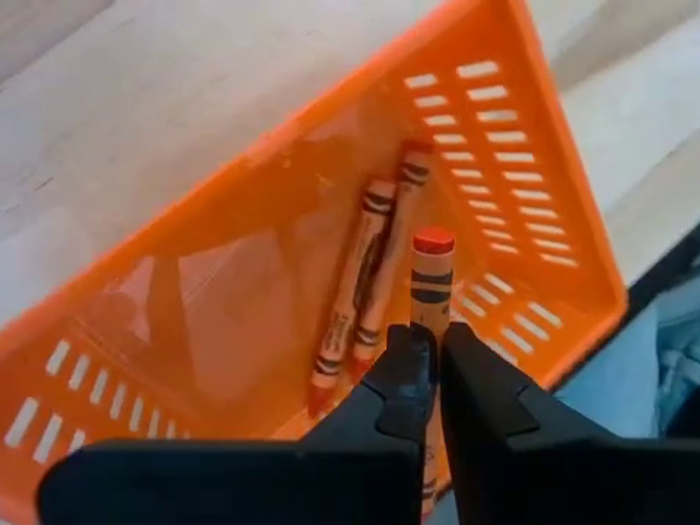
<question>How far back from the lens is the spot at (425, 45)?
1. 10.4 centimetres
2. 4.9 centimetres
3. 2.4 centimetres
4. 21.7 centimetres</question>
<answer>1.</answer>
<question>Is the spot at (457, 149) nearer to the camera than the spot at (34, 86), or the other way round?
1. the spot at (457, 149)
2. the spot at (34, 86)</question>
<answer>2.</answer>
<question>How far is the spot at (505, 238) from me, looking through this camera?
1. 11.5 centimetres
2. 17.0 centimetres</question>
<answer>2.</answer>
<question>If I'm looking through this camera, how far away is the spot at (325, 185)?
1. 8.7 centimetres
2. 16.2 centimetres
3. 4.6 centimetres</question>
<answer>2.</answer>
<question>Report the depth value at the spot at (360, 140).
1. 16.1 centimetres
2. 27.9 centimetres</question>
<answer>1.</answer>
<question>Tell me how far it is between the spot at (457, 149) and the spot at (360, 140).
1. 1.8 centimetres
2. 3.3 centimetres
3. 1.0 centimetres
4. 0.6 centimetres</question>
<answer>2.</answer>
